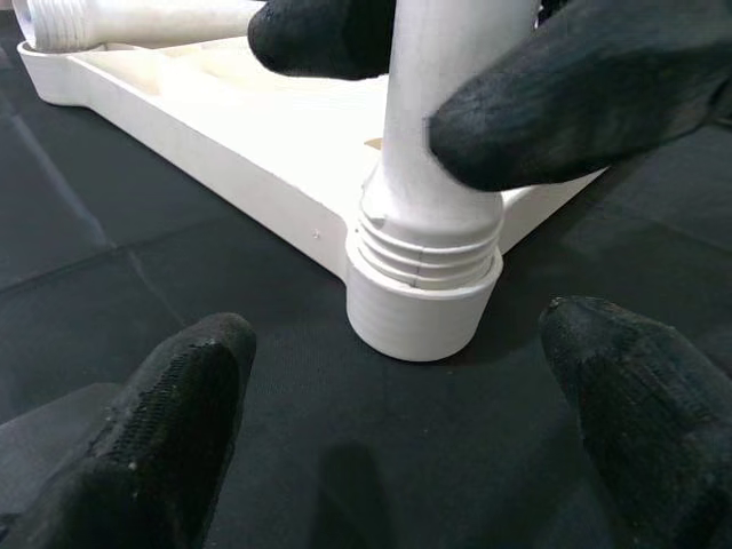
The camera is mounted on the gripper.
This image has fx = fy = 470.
Give the depth of the surface at (432, 367) relative to the camera.
A) 35.0 cm
B) 17.7 cm
B
nearer the camera? the surface at (432, 182) or the surface at (74, 142)
A) the surface at (432, 182)
B) the surface at (74, 142)
A
Now determine: the surface at (450, 523) or the surface at (126, 124), which is farther from the camera?
A) the surface at (126, 124)
B) the surface at (450, 523)
A
Find the depth of the surface at (402, 85).
A) 11.4 cm
B) 21.6 cm
A
Depth estimate for the surface at (404, 160), please.
A) 26.9 cm
B) 13.0 cm
B
